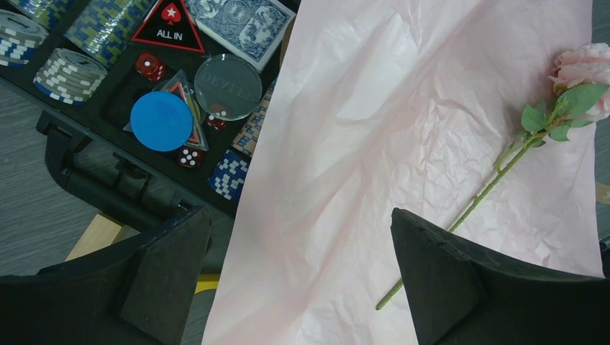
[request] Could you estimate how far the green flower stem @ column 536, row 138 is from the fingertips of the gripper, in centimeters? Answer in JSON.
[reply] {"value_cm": 38}
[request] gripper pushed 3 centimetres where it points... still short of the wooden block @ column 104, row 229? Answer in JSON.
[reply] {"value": true}
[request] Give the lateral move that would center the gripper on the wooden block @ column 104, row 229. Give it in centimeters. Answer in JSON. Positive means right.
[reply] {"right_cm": -18}
